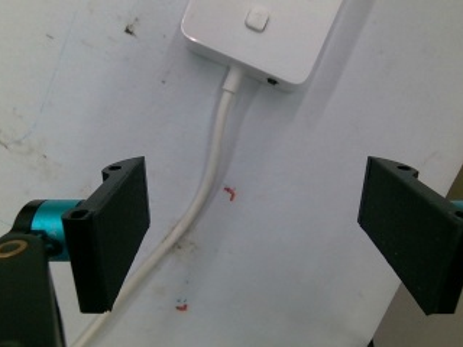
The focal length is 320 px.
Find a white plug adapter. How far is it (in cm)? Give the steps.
Pixel: (264, 35)
Endpoints: (191, 44), (323, 44)
Size in the image = 323 - 191 = 132 px
Real size ≈ 8.2 cm
Depth = focal length · real size / size in the image = 320 · 8.2 / 132 = 19.9 cm
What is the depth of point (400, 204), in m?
0.089
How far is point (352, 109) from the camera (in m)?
0.222
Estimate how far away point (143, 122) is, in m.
0.227
